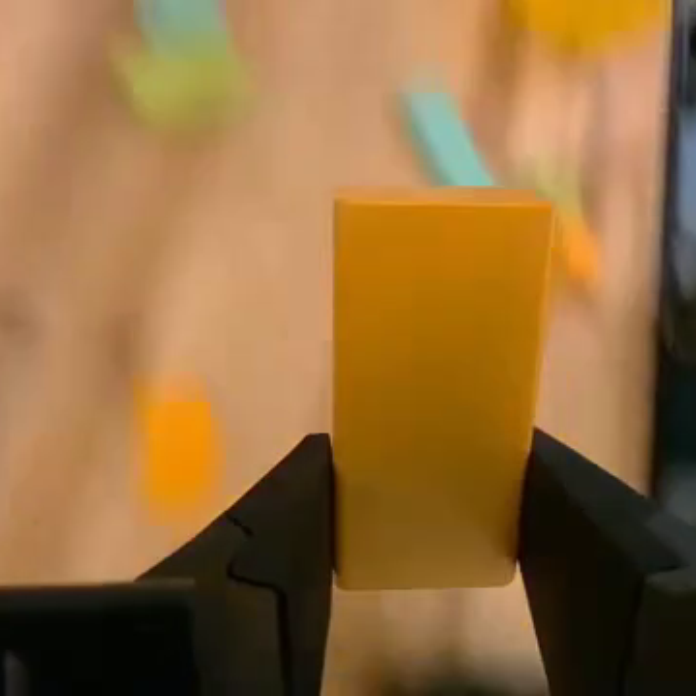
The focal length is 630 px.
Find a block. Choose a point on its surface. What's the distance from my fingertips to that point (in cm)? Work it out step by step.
Where the fingertips would meet: at (414, 464), depth ≈ 11.0 cm
Block: at (441, 250), depth ≈ 8.3 cm
Forward = object depth - fingertip depth = 8.3 - 11.0 = -2.7 cm
Right of the fingertips ≈ 0.1 cm
Down from the fingertips ≈ -3.3 cm
Straight-line distance = √(forward² + right² + down²) = √((-2.7)² + 0.1² + (-3.3)²) = 4.3 cm
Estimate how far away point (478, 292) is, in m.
0.086
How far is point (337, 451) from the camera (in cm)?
9.2
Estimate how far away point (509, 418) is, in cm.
9.2
